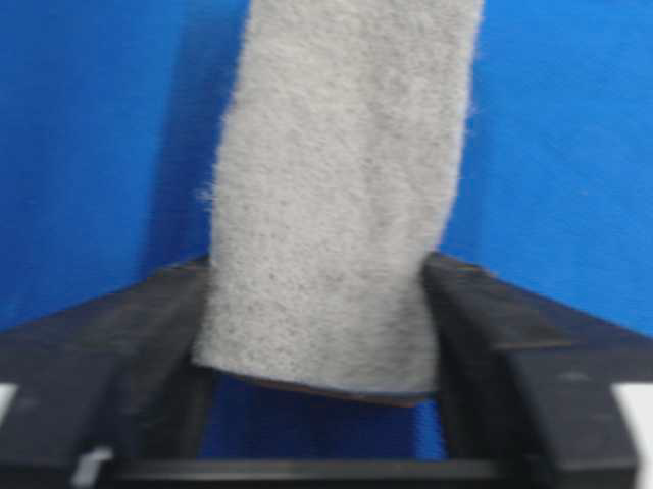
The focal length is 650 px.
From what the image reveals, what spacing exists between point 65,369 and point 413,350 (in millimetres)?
71

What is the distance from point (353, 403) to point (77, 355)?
3.13 inches

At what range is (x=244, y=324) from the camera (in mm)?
133

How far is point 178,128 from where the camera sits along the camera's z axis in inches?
6.78

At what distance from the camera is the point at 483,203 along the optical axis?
156mm

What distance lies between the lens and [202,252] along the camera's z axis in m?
0.17

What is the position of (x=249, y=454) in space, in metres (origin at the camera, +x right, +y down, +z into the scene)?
(-0.016, 0.052, 0.158)

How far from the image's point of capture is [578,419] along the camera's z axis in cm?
8.7

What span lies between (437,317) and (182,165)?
0.08 meters

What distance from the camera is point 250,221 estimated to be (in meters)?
0.14

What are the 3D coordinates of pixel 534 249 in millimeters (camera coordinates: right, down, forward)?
(52, 2, 153)

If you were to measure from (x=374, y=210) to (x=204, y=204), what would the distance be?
5.1 centimetres

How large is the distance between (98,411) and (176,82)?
0.11 meters

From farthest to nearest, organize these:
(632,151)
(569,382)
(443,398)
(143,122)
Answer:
(143,122) → (632,151) → (443,398) → (569,382)

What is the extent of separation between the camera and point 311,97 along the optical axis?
141 mm

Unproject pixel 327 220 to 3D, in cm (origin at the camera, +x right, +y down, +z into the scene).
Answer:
(0.2, -0.4, 13.7)

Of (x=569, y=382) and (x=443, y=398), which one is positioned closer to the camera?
(x=569, y=382)

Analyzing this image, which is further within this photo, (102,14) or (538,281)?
(102,14)

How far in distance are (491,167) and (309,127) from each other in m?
0.05

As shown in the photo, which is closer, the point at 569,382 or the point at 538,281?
the point at 569,382

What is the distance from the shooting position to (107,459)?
9.4cm

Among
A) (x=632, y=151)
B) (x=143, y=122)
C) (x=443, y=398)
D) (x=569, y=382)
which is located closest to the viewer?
(x=569, y=382)

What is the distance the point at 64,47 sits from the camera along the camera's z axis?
0.18 meters
